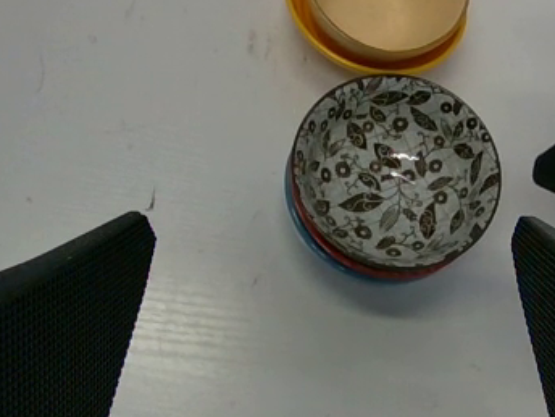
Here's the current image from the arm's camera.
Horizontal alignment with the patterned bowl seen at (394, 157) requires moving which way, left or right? Right.
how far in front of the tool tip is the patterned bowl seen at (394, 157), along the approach 16.9 centimetres.
